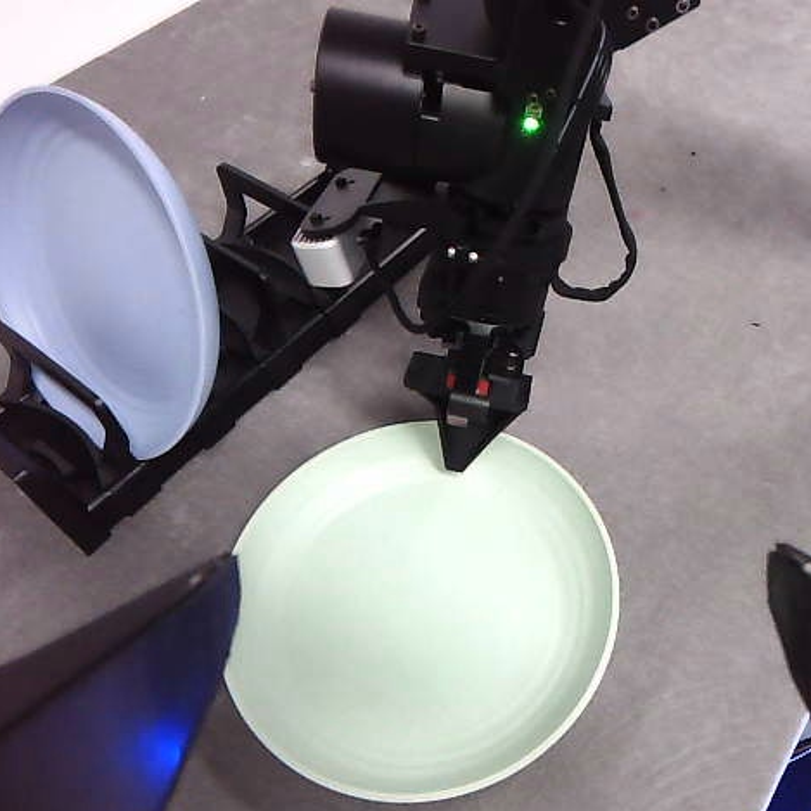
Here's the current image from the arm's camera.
To move the rack at (x=279, y=320) toward the frame edge it is already nearest, should the wrist yaw right or left? -> Right
Should a planner that only sees the right half of the picture be able to grasp the rack at (x=279, y=320)? -> No
